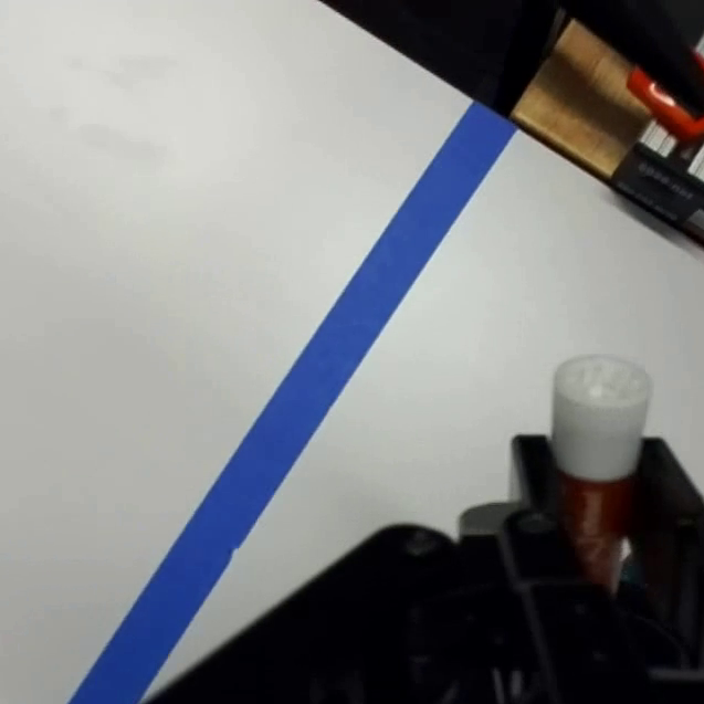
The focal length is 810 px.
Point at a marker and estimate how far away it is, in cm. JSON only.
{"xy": [602, 388], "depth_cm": 15.6}
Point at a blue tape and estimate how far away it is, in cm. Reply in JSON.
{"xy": [121, 675], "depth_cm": 33.1}
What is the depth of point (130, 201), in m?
0.35
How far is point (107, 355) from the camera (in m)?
0.34
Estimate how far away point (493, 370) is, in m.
0.35
